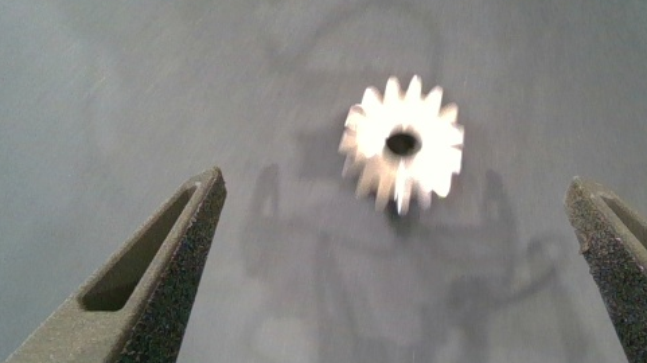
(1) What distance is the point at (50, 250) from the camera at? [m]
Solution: About 0.22 m
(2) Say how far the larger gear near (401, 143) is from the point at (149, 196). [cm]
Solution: About 12 cm
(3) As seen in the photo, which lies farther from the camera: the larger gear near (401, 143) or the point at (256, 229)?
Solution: The point at (256, 229)
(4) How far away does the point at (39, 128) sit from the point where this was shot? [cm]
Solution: About 22 cm
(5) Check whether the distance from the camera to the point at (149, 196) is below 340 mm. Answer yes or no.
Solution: Yes
